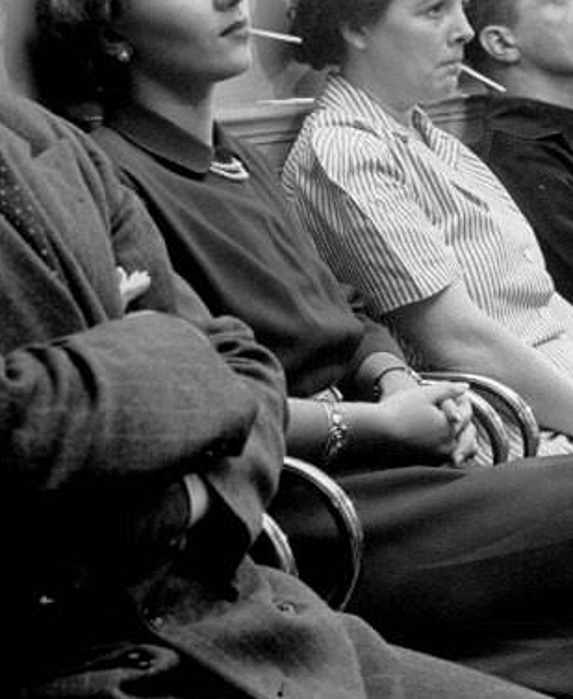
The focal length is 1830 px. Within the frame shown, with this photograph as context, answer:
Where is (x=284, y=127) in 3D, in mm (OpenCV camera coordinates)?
(-3, -352, 2890)

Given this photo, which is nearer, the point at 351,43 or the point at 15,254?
the point at 15,254

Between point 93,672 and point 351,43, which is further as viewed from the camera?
point 351,43

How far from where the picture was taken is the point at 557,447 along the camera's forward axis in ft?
8.90

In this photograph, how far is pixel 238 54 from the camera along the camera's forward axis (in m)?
2.44

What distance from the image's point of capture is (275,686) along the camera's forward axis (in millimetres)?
1590

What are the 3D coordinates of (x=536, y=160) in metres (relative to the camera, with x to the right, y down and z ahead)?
(0.45, -0.34, 3.26)

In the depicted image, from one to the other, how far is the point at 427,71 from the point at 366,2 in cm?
15

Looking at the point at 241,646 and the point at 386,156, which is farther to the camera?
the point at 386,156

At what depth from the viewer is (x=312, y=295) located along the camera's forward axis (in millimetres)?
2407

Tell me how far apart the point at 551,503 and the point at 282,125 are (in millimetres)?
984

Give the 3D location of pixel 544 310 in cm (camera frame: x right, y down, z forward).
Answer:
(41, -6, 293)

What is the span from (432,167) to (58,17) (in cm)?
69

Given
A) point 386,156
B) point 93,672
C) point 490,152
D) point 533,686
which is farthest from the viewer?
point 490,152

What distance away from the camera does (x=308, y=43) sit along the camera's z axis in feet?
9.89

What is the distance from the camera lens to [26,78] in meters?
2.48

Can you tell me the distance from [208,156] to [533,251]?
77 cm

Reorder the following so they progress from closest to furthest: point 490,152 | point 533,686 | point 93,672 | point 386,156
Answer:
1. point 93,672
2. point 533,686
3. point 386,156
4. point 490,152

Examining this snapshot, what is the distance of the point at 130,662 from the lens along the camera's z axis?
60.6 inches

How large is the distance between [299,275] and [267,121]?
51 cm

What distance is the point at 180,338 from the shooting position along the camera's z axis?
161 cm

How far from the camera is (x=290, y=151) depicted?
2871 mm

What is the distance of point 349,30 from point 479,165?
0.33 metres
